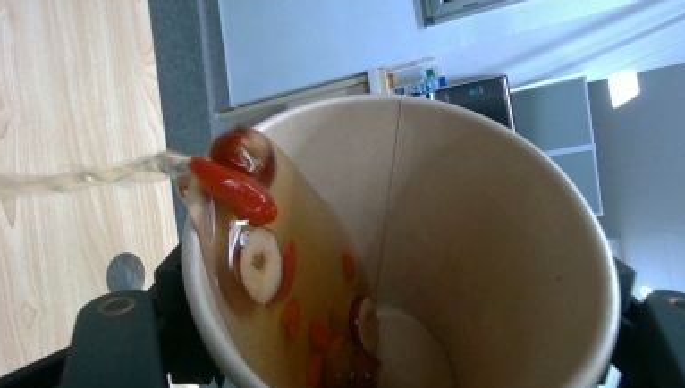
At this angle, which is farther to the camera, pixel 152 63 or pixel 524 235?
pixel 152 63

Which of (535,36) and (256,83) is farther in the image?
(256,83)

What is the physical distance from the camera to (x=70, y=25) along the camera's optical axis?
1.277 feet

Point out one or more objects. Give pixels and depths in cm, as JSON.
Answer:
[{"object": "tilted brown paper cup", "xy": [410, 254], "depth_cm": 13.0}]

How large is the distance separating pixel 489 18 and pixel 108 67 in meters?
1.257

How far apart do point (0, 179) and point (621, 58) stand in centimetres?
208.7

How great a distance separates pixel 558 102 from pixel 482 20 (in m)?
0.798

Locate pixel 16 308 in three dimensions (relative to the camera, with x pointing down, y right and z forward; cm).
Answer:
(9.1, -25.9, 30.4)

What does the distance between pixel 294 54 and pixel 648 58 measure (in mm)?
1550

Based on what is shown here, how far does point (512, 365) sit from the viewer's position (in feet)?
0.280

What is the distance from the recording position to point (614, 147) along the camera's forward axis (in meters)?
2.415

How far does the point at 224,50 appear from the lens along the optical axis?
5.378 ft

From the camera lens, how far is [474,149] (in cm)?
9.6

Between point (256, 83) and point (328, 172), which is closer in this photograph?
point (328, 172)

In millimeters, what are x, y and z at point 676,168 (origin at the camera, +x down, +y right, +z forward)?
(-150, 1996, 2313)

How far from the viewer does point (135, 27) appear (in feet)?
1.549

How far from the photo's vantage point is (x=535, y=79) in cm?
182.0

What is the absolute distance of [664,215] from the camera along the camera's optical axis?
236.1 cm
